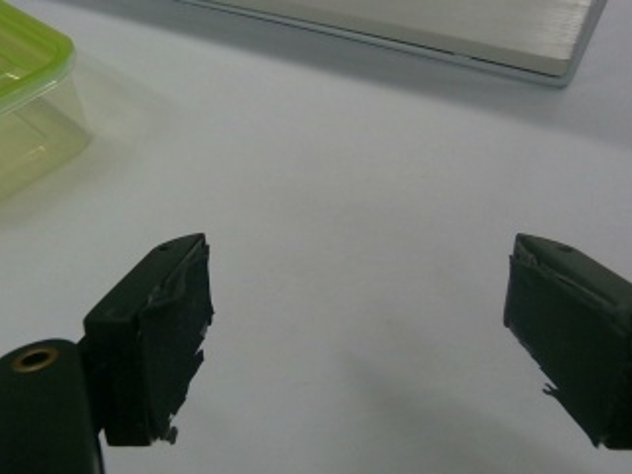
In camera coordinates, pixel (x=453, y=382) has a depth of 14.1 cm.
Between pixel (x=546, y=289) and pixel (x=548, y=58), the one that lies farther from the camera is pixel (x=548, y=58).
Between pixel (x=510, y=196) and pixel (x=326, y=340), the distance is 10.4 cm.
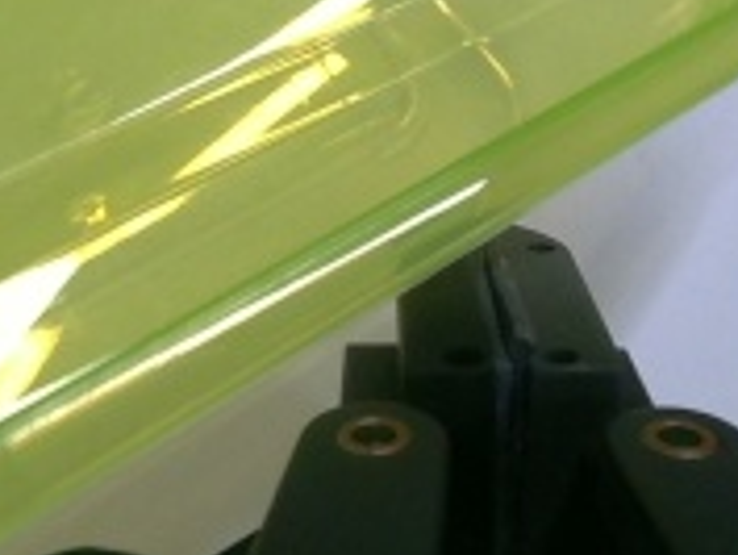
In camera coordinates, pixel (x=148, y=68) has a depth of 13.2 cm.
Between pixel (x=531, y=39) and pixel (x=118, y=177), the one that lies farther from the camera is pixel (x=531, y=39).
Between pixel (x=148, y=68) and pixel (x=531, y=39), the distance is 6.7 cm.
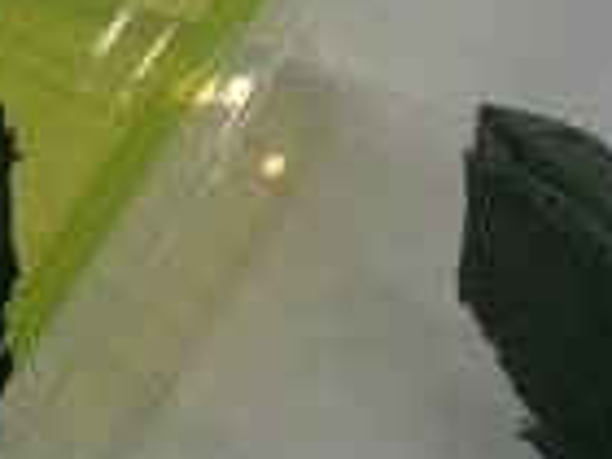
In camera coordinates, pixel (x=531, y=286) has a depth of 9.6 cm.
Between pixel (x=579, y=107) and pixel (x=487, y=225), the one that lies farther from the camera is pixel (x=579, y=107).
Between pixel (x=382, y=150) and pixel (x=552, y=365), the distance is 7.9 cm.
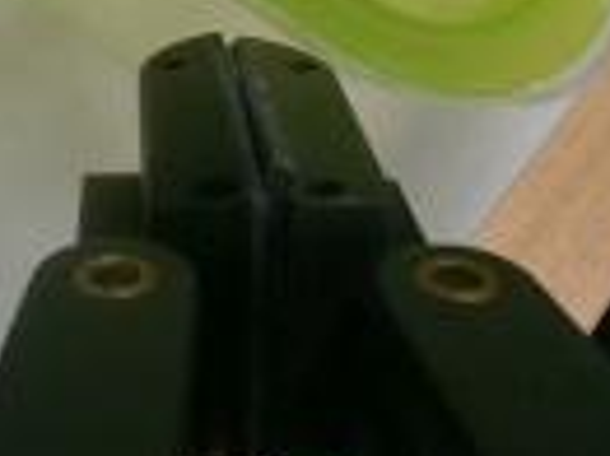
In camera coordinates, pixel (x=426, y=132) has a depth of 17.2 cm.
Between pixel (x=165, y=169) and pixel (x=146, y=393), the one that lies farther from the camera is pixel (x=165, y=169).
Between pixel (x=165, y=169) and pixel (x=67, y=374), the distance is 2.6 cm.
